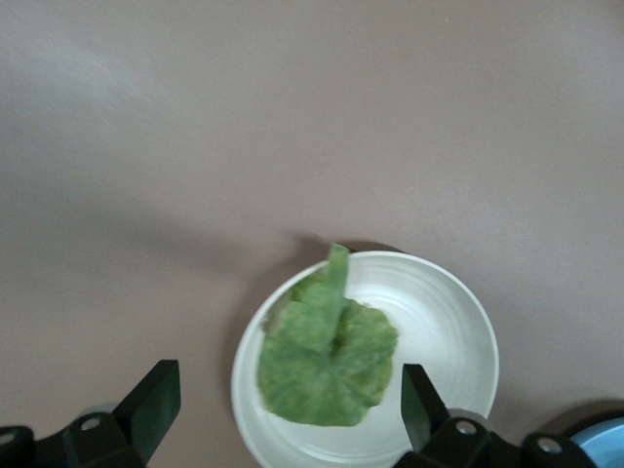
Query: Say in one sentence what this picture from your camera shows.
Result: It shows a leafy green item on a white plate, with your black gripper fingers at the bottom of the view.
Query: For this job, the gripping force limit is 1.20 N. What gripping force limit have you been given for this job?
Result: The gripping force limit is 1.20 N.
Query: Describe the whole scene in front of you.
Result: A white plate holding a green leaf, which looks like lettuce, sits on a plain greyish-beige surface. Two black gripper fingers reach in from the bottom of the view. Part of a blue object shows in the lower right corner.
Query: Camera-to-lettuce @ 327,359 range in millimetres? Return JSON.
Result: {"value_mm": 280}
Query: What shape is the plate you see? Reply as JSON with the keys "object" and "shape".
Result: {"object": "plate", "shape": "round"}
